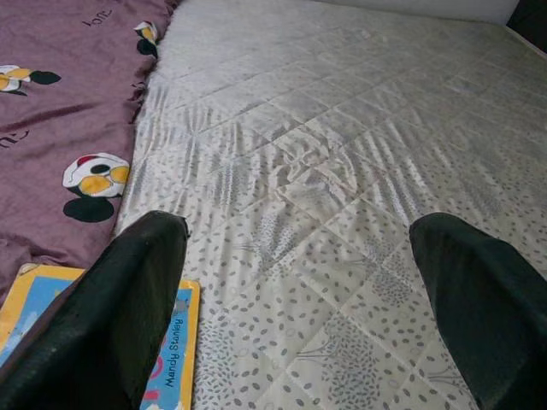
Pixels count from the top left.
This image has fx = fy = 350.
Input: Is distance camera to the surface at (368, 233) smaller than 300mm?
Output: no
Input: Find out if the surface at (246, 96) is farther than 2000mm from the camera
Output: no
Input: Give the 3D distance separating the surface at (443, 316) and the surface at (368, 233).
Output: 430mm
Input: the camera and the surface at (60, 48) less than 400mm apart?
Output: no
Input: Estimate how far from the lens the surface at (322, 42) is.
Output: 977mm
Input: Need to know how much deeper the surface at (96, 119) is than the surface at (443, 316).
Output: 477mm
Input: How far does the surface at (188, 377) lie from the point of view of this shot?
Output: 341mm
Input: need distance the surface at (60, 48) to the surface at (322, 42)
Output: 648mm
